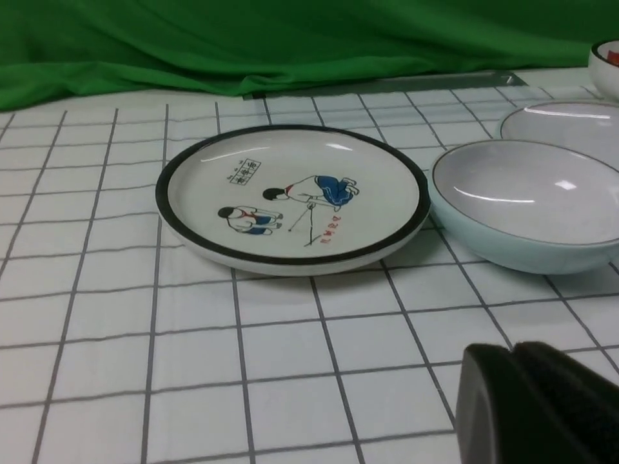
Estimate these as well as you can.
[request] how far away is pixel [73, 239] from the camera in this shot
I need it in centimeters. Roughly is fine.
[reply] That's 39 centimeters.
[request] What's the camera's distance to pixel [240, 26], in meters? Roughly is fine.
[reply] Maybe 0.58 meters.
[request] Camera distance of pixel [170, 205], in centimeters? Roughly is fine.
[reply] It's about 38 centimeters away.
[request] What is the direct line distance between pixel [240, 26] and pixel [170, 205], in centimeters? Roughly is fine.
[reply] Somewhere around 27 centimeters.
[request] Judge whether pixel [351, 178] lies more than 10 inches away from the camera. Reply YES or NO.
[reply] YES
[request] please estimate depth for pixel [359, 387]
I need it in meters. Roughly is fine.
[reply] Estimated at 0.29 meters.
